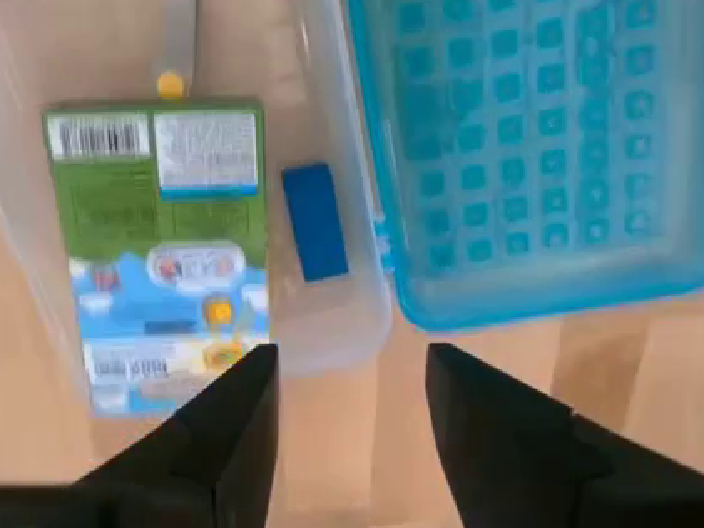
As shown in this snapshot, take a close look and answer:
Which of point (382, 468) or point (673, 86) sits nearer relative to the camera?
point (673, 86)

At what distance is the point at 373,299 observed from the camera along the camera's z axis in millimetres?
254

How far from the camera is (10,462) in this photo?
0.803ft

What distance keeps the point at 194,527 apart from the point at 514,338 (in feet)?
0.794

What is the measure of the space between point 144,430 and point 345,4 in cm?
21.2

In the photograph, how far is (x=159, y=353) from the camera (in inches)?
7.71

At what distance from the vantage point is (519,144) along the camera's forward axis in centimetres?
23.4

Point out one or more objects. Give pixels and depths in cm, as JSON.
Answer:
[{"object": "crayon box", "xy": [158, 251], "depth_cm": 18.4}]

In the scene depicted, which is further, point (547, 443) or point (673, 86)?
point (673, 86)

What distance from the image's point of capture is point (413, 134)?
0.228 m

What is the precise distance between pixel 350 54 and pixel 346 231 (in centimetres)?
7.3

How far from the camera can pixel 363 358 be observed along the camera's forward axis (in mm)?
264

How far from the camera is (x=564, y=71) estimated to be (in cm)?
22.5

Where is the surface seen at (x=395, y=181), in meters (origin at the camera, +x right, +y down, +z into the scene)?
(0.018, -0.035, 0.233)

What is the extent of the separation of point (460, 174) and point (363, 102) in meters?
0.051

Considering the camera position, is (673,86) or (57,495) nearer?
(57,495)

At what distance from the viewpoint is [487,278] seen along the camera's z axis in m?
0.251

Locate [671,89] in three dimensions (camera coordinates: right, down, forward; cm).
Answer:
(12.5, -6.9, 22.8)
